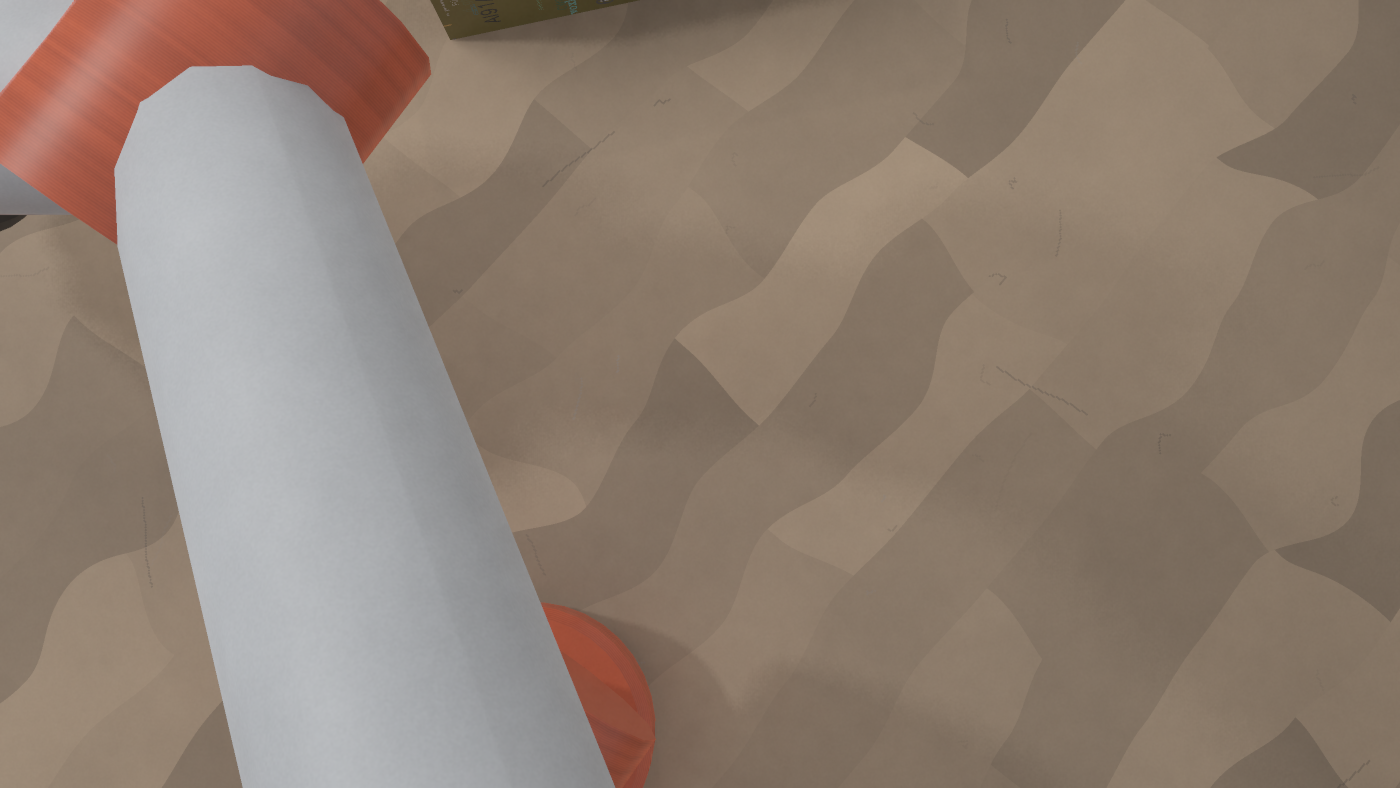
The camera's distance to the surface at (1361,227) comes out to 50 cm.
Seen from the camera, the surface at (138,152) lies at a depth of 26 cm.
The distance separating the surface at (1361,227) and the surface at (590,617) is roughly 36 cm.
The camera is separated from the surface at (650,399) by 50 cm.
